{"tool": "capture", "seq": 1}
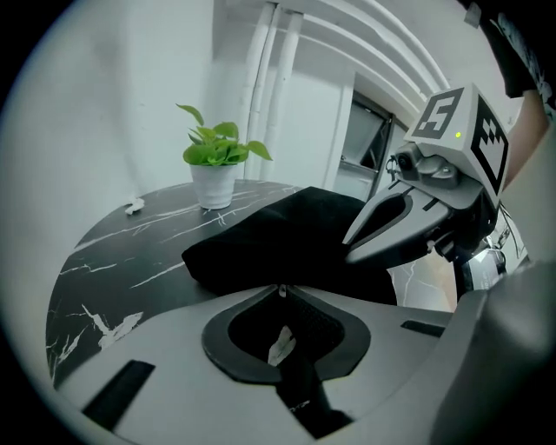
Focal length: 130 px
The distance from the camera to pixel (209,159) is 20.3 centimeters.
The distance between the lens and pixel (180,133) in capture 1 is 48.6 centimeters.
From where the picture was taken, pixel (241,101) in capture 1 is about 56.7 centimeters away.
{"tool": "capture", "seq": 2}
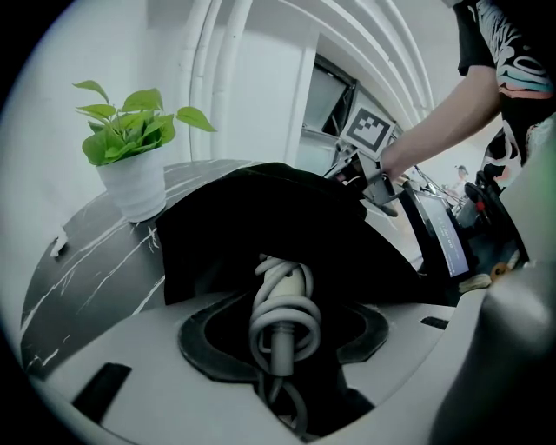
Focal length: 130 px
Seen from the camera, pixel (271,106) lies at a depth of 73.3 centimeters.
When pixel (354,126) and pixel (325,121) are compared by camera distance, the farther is pixel (325,121).
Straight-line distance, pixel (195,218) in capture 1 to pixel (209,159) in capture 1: 11.6 centimeters.
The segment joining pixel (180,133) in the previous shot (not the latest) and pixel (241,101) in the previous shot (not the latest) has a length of 36.6 centimeters.
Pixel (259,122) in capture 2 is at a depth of 76.4 centimeters.
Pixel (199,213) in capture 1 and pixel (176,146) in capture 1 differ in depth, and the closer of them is pixel (199,213) in capture 1.
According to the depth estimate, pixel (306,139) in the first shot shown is 92.4 centimeters from the camera.
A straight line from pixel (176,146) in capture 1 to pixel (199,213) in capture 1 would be 51.1 centimeters long.
